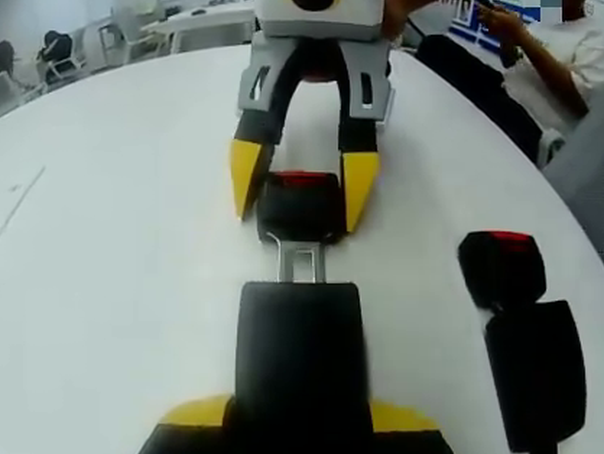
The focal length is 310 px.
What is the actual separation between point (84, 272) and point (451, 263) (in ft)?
0.795

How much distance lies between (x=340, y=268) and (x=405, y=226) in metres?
0.061

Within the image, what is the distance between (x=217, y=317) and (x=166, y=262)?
5.2 centimetres

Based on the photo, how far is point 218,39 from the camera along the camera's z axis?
2279 mm

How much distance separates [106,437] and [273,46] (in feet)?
0.835

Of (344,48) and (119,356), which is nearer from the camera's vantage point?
(119,356)

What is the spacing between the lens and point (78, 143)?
0.975 ft

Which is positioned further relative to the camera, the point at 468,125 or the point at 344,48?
the point at 468,125

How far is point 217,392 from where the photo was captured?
0.122 meters

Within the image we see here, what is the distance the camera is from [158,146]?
0.897 feet

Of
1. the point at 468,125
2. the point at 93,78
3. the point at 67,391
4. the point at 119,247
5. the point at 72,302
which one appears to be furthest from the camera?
the point at 93,78

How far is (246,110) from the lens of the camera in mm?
193

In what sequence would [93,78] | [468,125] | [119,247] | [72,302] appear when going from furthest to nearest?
[93,78] > [468,125] > [119,247] > [72,302]

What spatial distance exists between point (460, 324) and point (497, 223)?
10.9 cm

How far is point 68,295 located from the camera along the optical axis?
152 millimetres

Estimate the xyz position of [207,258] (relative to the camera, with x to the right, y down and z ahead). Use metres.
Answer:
(-0.057, 0.018, 0.178)

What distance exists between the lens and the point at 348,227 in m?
0.188

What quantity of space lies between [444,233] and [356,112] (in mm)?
102

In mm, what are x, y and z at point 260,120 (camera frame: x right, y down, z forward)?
(-26, -70, 192)

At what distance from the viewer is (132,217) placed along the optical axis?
20.2cm

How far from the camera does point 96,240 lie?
185mm

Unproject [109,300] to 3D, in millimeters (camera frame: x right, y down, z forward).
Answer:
(-115, 41, 153)

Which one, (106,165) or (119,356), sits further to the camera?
(106,165)
